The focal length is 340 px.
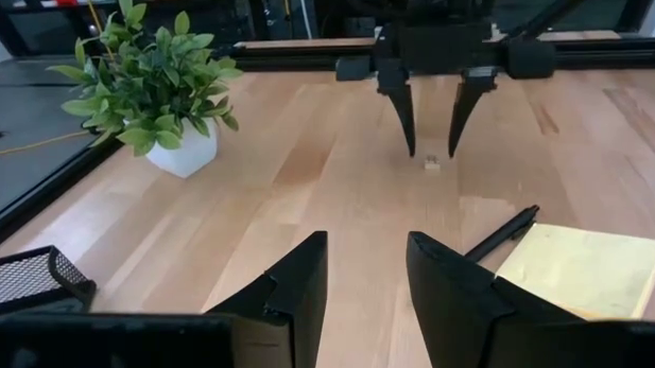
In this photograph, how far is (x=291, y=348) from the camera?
0.196 feet

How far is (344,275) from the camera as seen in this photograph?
0.267 m

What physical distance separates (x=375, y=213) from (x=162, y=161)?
0.802 feet

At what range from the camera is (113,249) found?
318 millimetres

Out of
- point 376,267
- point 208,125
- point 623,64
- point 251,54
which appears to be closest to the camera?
point 376,267

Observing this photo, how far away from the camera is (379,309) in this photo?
241 millimetres

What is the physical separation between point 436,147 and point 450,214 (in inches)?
4.21

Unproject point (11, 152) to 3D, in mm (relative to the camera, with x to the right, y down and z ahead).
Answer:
(-2127, -214, 2323)

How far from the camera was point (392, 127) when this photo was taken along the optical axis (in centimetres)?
42.9

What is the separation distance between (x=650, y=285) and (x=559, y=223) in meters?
0.094

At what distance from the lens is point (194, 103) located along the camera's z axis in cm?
35.0

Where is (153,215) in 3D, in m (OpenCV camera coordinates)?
(-0.177, 0.032, 0.350)

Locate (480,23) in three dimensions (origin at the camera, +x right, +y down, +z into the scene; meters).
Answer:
(0.111, -0.116, 0.247)

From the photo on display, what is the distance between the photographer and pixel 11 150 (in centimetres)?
235.4

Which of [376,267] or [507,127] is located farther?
[507,127]

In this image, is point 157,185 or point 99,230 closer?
point 99,230

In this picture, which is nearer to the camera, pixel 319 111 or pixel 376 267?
pixel 376 267

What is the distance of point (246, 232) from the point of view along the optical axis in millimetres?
316

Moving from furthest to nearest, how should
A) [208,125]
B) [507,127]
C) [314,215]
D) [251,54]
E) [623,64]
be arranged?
[251,54] > [623,64] > [507,127] > [208,125] > [314,215]

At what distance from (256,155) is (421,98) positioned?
0.805 ft

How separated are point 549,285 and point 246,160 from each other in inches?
12.65

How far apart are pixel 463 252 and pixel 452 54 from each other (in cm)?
15.5

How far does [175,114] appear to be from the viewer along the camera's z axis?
336 millimetres
